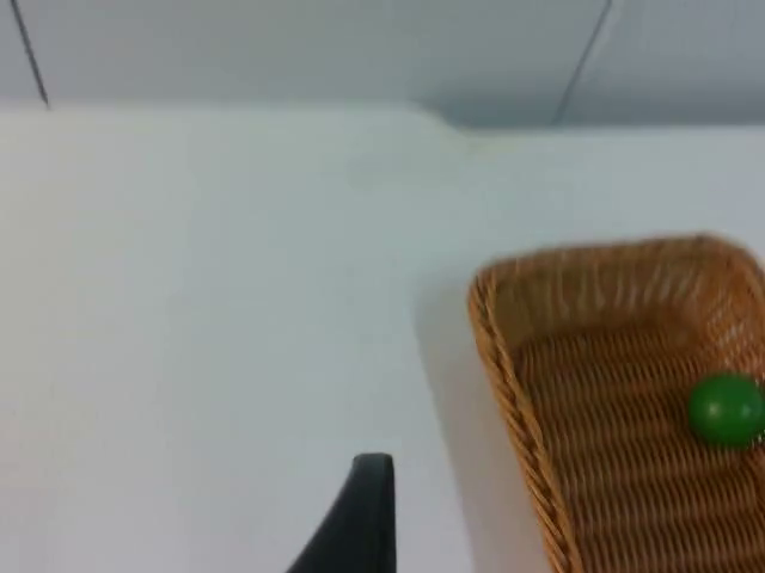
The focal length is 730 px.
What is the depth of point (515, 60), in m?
0.59
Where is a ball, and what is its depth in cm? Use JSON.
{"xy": [726, 410], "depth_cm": 43.7}
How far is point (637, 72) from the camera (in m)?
0.63
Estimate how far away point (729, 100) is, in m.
0.67
